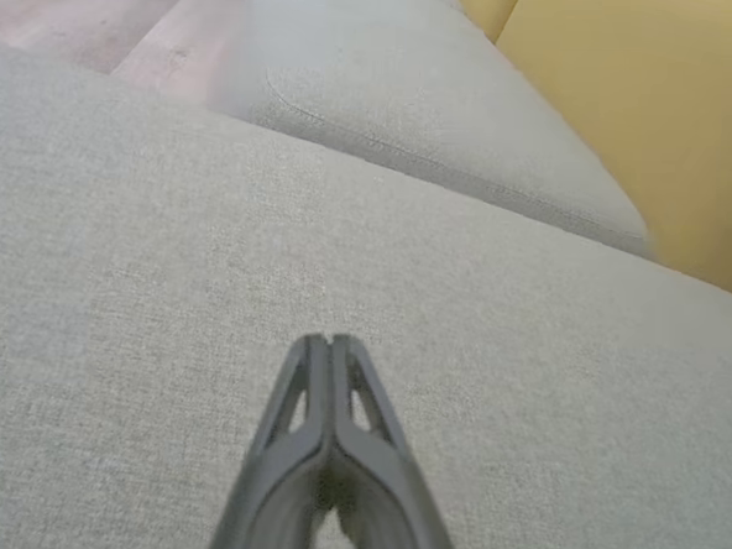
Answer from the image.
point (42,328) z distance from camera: 8.6 in
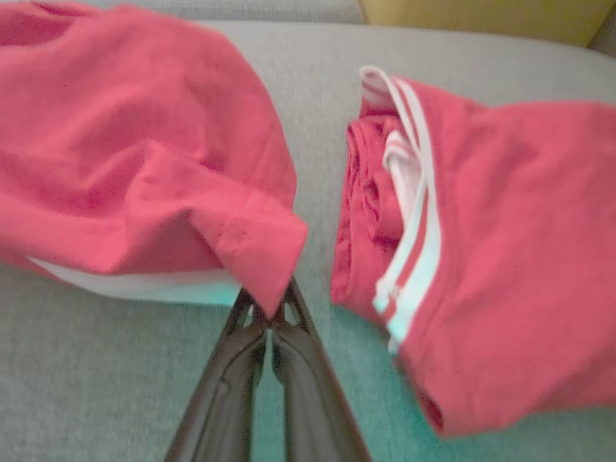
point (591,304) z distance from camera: 5.0 in
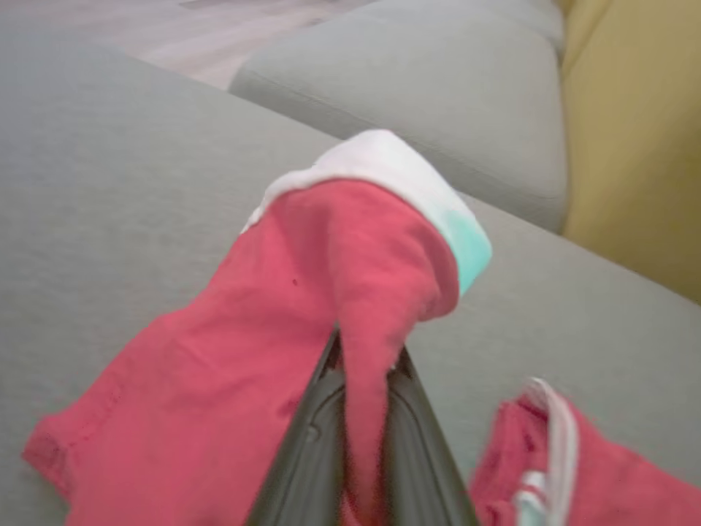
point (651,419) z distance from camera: 9.4 in
